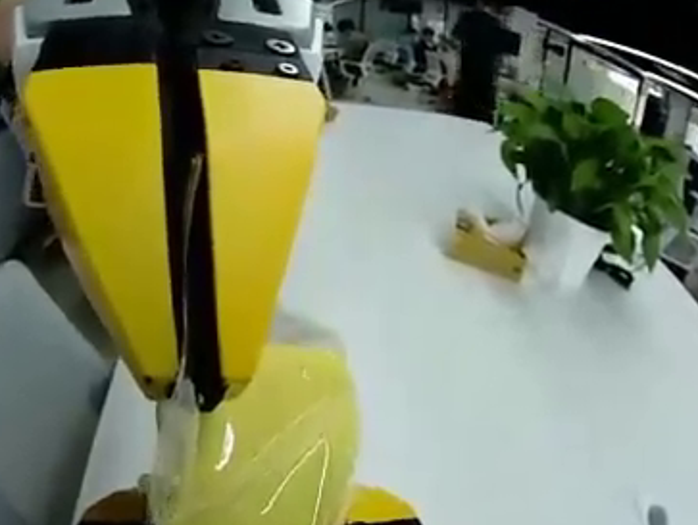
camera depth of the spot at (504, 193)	987mm
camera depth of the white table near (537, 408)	421mm
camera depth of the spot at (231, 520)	66mm
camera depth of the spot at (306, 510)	72mm
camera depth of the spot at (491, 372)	459mm
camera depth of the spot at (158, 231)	70mm
